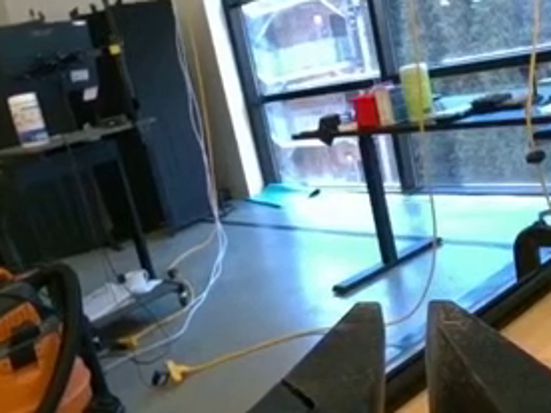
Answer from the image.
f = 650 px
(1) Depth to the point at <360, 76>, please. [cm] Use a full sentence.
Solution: The point at <360, 76> lies at roughly 413 cm from the camera.
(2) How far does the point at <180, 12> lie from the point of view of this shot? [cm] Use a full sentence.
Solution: From the viewpoint of this photo, the point at <180, 12> is 475 cm away.
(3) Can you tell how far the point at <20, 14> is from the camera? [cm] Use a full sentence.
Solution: From the lens, the point at <20, 14> is about 410 cm away.
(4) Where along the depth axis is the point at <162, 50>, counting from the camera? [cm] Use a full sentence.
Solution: Looking through the camera, the point at <162, 50> is about 440 cm away.
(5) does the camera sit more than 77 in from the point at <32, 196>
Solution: Yes
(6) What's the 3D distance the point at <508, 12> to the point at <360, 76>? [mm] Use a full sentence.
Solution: The point at <508, 12> and the point at <360, 76> are 1085 mm apart.
